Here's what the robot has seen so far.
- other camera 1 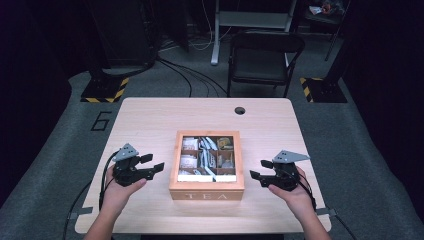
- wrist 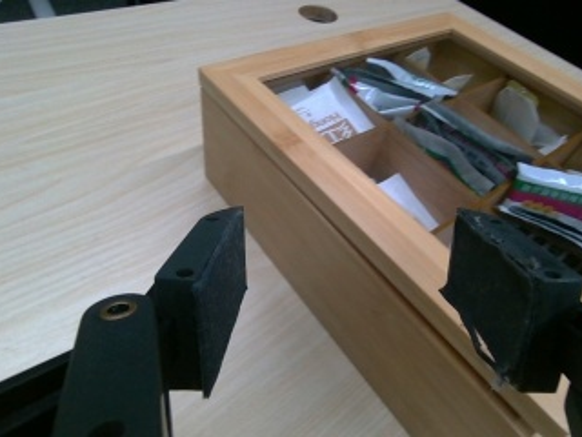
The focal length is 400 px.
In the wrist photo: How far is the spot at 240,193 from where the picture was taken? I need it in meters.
0.247 m.
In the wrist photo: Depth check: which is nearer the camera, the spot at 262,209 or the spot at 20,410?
The spot at 20,410.
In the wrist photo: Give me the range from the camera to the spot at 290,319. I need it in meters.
0.225 m.
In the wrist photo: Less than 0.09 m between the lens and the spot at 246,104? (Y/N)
N.
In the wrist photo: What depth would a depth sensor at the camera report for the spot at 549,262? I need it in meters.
0.073 m.
